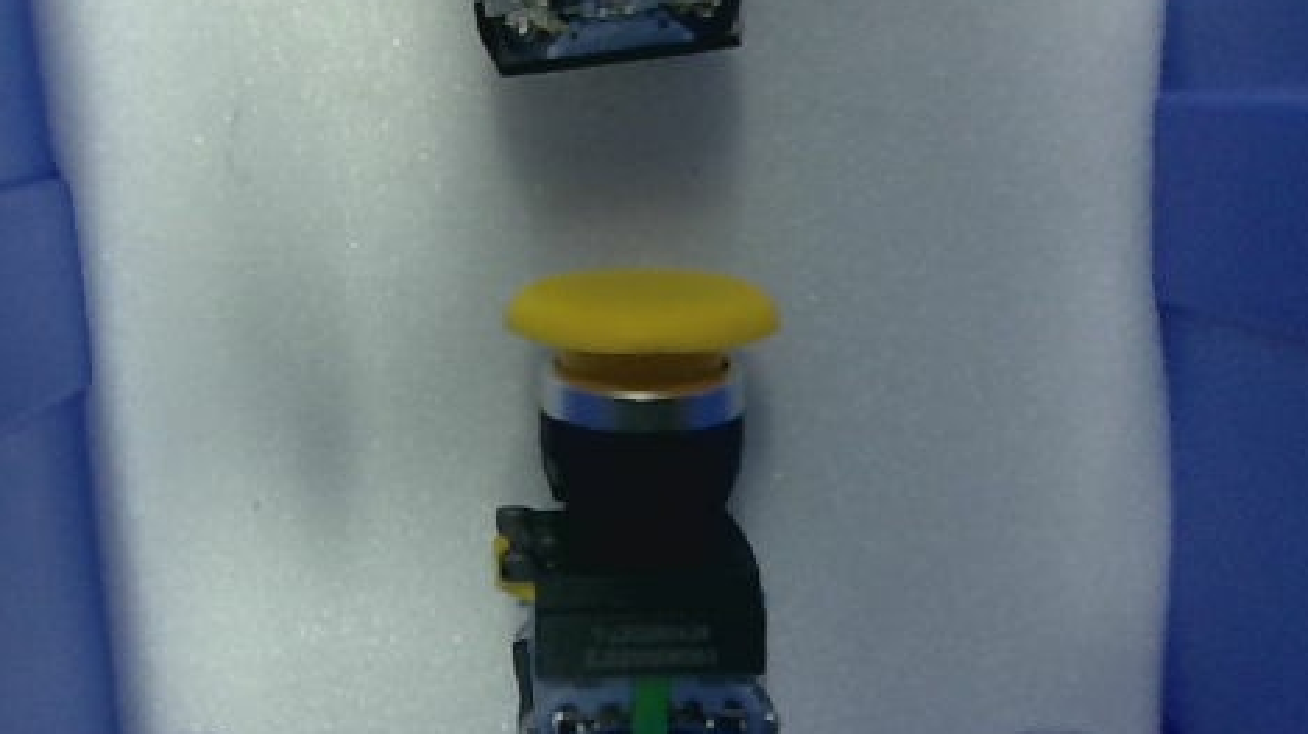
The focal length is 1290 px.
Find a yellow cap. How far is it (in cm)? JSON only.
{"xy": [609, 311], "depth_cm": 18.4}
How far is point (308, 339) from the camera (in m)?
0.207
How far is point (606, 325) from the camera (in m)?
0.181
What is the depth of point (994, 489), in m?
0.213
